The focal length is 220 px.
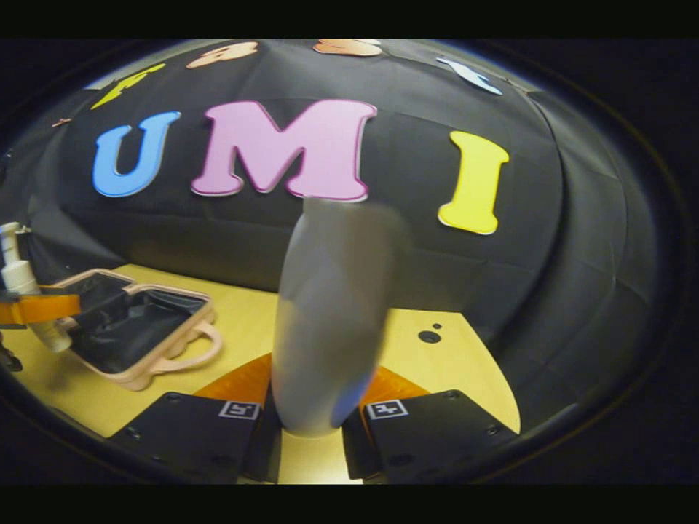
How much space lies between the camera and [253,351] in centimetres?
30.8

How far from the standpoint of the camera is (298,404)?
66mm

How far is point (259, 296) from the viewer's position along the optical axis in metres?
0.485

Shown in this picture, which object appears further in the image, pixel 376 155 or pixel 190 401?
pixel 376 155

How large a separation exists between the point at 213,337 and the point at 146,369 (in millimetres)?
139

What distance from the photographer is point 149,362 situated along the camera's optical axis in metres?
0.166

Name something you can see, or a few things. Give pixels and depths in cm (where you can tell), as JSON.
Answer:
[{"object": "pump bottle", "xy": [20, 280]}, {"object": "open suitcase", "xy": [140, 328], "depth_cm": 24.3}]

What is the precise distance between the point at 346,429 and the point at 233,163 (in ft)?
1.508

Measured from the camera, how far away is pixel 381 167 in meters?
0.367

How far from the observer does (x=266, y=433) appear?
0.160 feet

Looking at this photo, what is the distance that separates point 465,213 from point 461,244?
0.269 ft

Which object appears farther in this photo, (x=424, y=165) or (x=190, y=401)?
(x=424, y=165)

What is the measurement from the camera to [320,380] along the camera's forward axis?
0.210 feet

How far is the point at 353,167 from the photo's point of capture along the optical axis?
36.4 centimetres

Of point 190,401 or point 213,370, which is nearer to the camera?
point 190,401

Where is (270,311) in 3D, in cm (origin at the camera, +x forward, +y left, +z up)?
(43.8, 16.6, -12.0)

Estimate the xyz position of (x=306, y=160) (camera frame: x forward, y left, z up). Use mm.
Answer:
(352, 68, 210)

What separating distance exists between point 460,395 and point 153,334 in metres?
0.433
